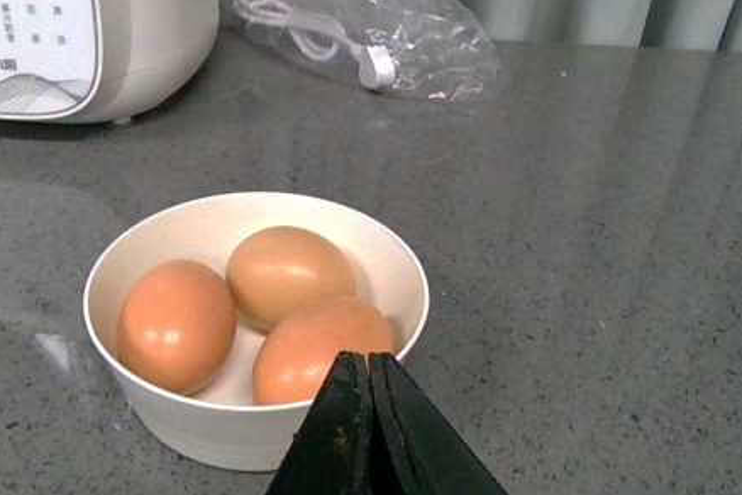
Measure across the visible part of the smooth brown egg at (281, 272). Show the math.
True span ≈ 4.4 cm
Opposite edges: (233, 293), (339, 249)
Span in the image = √((339 − 233)² + (293 − 249)²) = 115 px
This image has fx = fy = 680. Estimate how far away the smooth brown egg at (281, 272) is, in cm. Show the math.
Distance = focal length × true span ÷ span in the image = 680 × 4.4 ÷ 115 = 26.0 cm
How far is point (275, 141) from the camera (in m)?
0.440
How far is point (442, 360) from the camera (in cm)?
26.9
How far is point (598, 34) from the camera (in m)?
0.637
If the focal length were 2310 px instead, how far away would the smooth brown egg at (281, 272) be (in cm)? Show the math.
Distance = focal length × true span ÷ span in the image = 2310 × 4.4 ÷ 115 = 88.4 cm
